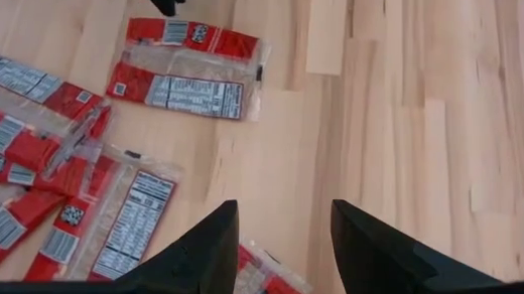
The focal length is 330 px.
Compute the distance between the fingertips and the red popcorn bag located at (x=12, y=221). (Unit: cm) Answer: approximately 34.1 cm
